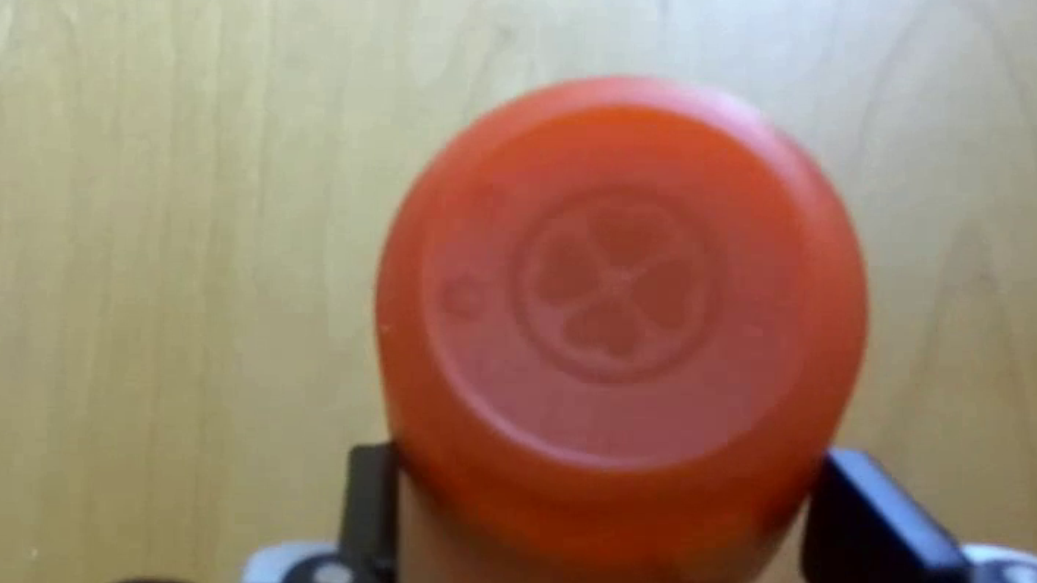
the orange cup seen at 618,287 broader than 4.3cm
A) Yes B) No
A
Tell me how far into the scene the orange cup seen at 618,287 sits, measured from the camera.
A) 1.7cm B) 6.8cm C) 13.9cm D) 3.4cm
C
